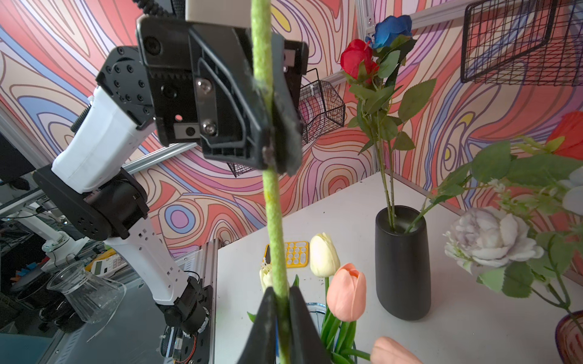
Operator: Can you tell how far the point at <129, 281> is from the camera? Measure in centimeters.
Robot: Approx. 76.6 cm.
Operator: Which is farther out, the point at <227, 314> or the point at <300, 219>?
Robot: The point at <300, 219>.
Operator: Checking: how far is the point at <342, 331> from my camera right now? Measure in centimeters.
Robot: Approx. 20.6 cm.
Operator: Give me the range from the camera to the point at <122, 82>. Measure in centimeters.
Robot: Approx. 20.9 cm.
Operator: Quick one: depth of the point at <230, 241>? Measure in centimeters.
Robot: Approx. 84.7 cm.
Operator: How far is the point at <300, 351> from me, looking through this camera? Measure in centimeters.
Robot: Approx. 6.1 cm.
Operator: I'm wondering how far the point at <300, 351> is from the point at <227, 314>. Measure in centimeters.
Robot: Approx. 57.9 cm.
